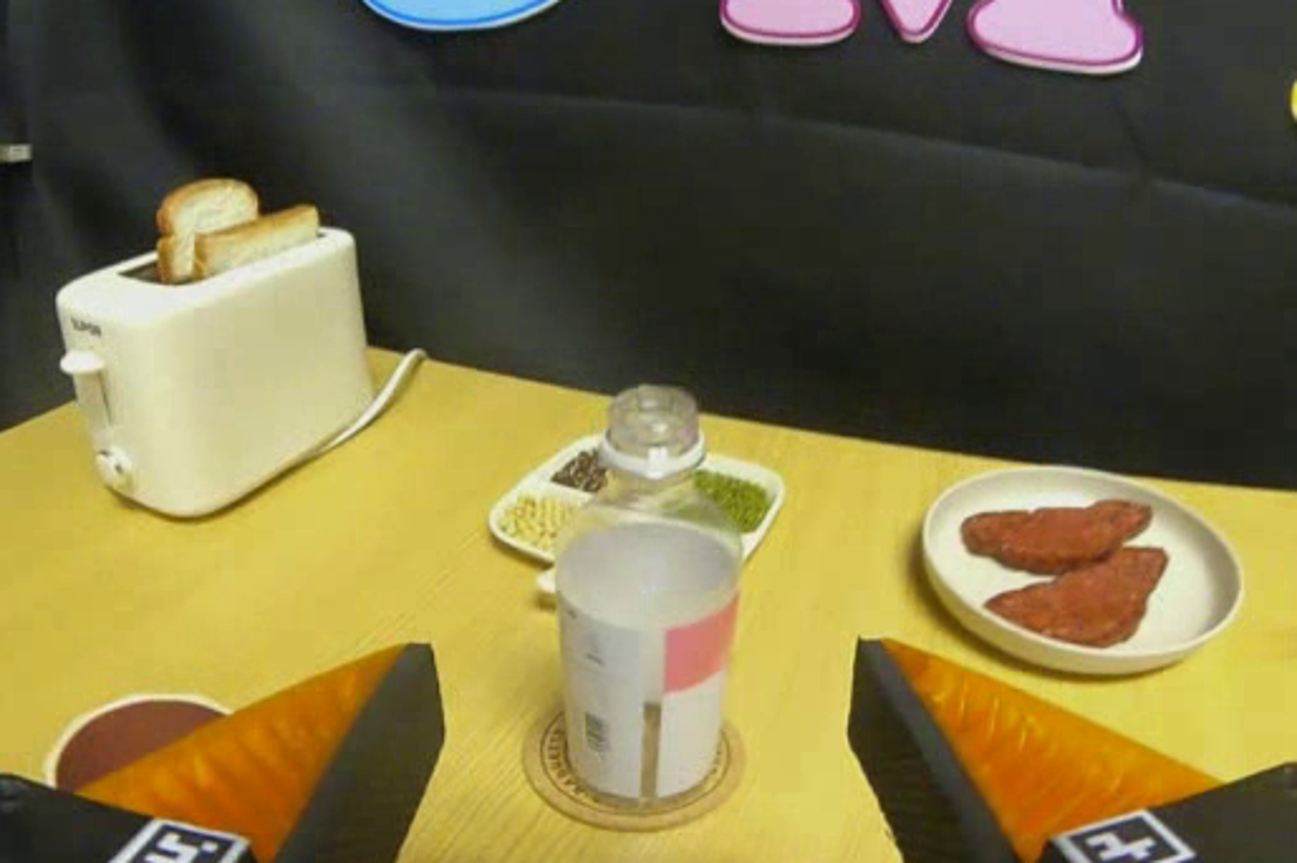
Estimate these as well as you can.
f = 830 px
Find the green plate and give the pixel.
I don't see any green plate in this image.
What distance separates the round coaster from the camera (mm)?
259 millimeters
Point to a white plate.
<1187, 594>
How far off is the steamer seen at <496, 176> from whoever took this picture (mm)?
I can't see the steamer here.
distance from camera to the cream toaster (mm)?
460 millimeters
How wide is the bottle, for grasping purposes (mm)?
54 millimeters
